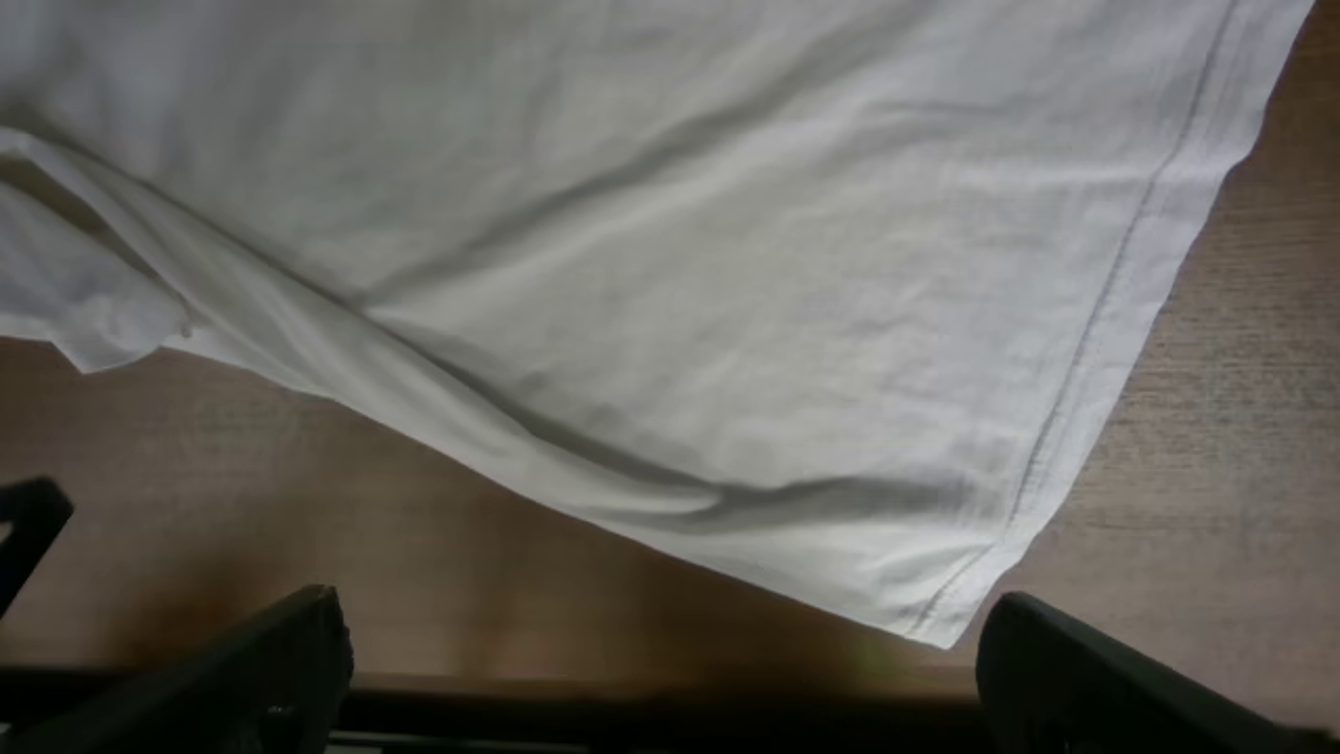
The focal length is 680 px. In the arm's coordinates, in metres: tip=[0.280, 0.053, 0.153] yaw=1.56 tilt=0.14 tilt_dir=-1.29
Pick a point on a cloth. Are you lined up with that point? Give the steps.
Cloth: pixel (727, 258)
Going straight down, the gripper lands at: (731, 264)
Error right in the picture ~ -0.002 m
Error up in the picture ~ 0.003 m
Picture right, in the arm's axes = (cos(yaw), sin(yaw)) = (cos(1.56), sin(1.56)) = (0.011, 1.000)
Picture up, in the arm's axes = (-sin(yaw), cos(yaw)) = (-1.000, 0.011)
Move = error right * picture right + error up * picture up = -0.002 * (0.011, 1.000) + 0.003 * (-1.000, 0.011) = (-0.003, -0.002) m
Target = tip + move = (0.280, 0.053) + (-0.003, -0.002) = (0.277, 0.051) m
Distance to move = sqrt((-0.003)**2 + (-0.002)**2) = 0.004 m
Lined up (within 0.02 m)? 0.004 < 0.02, so yes
